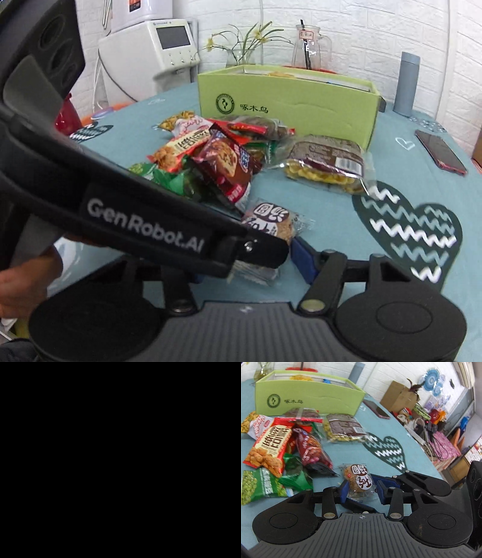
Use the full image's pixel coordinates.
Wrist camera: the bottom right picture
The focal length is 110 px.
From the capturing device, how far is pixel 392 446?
32.3cm

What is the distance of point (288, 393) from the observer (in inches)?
6.83

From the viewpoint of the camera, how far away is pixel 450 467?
2.07 metres

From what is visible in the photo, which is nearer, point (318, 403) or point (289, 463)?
point (289, 463)

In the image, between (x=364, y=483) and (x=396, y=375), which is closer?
(x=364, y=483)

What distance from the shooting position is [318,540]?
40mm

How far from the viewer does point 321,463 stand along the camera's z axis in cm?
13.2

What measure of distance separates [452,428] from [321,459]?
3.19 meters

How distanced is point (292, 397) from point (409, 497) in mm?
277

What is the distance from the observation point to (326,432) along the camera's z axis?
220 mm

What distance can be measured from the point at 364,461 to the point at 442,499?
0.16 meters

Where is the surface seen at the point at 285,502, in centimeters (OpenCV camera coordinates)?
(-5.8, 3.4, 6.3)

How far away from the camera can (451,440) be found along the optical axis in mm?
2125

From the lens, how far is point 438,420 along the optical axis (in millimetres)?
1414

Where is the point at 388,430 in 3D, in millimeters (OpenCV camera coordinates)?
(88, -92, 385)

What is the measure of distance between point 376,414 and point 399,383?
55.5 centimetres

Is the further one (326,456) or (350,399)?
(350,399)
